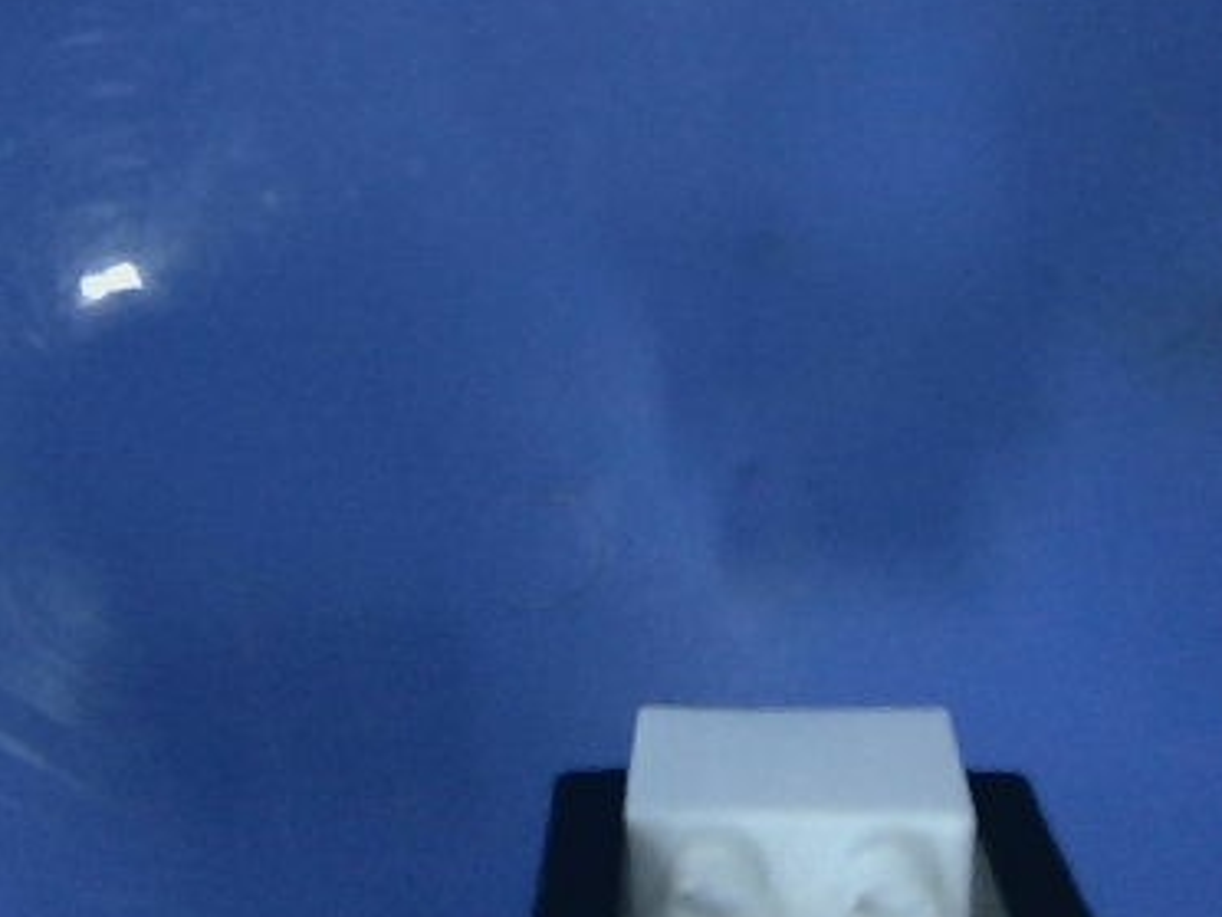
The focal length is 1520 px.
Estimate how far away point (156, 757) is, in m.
0.210
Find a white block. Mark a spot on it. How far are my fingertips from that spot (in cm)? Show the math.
Where the fingertips would meet: at (806, 848), depth ≈ 16.0 cm
White block: at (799, 839), depth ≈ 13.5 cm
Forward = object depth − fingertip depth = 13.5 − 16.0 = -2.5 cm
Right of the fingertips ≈ -0.3 cm
Down from the fingertips ≈ -1.0 cm
Straight-line distance = √(forward² + right² + down²) = √((-2.5)² + (-0.3)² + (-1.0)²) = 2.7 cm
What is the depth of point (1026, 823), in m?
0.144
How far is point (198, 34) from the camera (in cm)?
18.8
